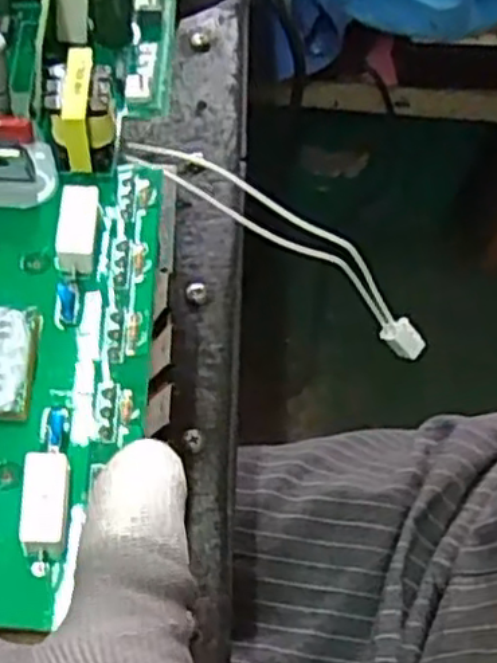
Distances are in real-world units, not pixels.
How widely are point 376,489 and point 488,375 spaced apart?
3.229ft

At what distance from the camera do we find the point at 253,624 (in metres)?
0.434

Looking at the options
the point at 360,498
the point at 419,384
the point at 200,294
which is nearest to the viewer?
the point at 200,294

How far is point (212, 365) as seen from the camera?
1.117 feet

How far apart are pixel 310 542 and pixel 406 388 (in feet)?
3.206

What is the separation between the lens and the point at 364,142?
1260 millimetres

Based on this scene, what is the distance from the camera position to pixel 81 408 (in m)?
0.211

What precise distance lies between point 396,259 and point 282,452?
3.021 feet

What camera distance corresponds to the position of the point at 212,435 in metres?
0.323

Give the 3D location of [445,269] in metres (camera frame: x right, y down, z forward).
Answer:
(0.297, -0.086, 1.374)

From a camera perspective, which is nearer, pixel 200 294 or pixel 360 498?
pixel 200 294

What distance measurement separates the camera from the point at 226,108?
0.416 metres

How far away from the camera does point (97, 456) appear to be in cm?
20.4

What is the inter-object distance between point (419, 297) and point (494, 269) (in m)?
0.116

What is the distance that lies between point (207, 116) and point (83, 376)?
0.225m

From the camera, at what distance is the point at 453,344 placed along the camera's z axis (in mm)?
1392

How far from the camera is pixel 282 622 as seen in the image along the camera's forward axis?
435 millimetres

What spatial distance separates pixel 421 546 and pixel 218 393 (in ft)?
0.569

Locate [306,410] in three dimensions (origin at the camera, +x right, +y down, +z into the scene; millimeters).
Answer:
(82, 119, 1239)

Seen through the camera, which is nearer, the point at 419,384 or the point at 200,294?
the point at 200,294

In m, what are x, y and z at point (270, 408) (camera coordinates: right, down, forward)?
(0.030, 0.116, 1.225)

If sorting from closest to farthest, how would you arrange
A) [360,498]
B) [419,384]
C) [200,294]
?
[200,294] → [360,498] → [419,384]

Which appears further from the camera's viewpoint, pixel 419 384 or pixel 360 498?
pixel 419 384
